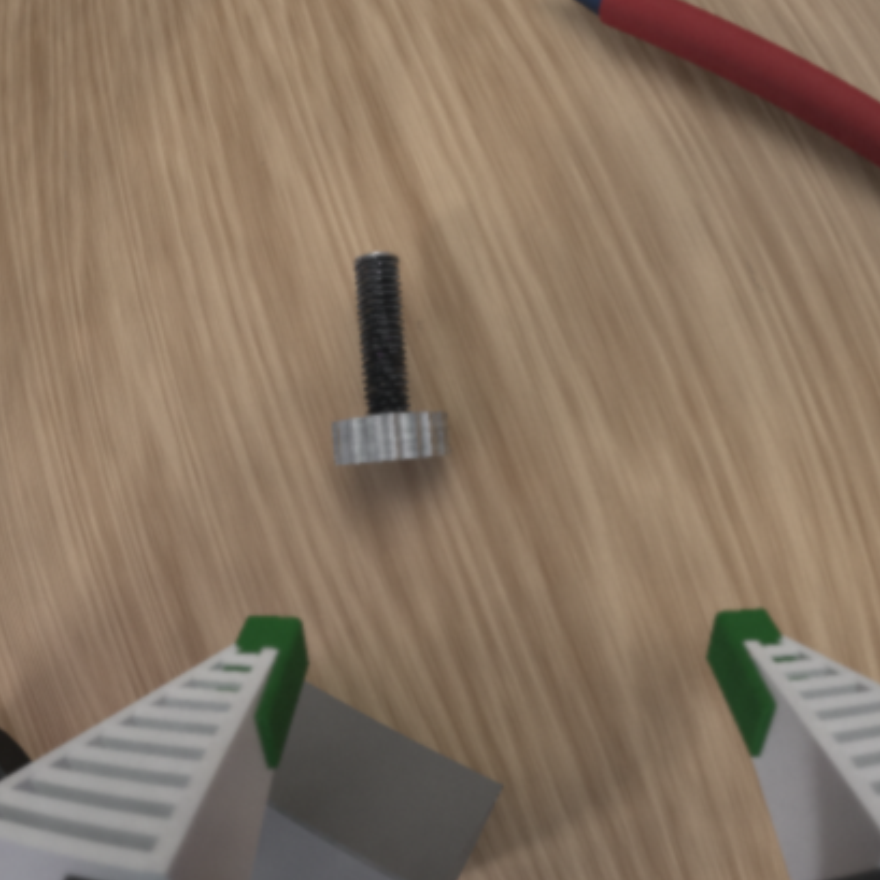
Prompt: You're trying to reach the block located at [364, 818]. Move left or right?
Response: Left.

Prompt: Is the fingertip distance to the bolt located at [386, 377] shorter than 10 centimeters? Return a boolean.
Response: True

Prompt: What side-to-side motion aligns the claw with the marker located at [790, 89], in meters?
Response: 0.069 meters right.

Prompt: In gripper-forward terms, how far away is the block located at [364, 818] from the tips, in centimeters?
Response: 0.9 centimeters.

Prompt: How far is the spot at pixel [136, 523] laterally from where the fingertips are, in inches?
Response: 4.8 inches left.

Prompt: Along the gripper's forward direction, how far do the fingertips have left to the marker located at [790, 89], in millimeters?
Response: 62 millimeters.

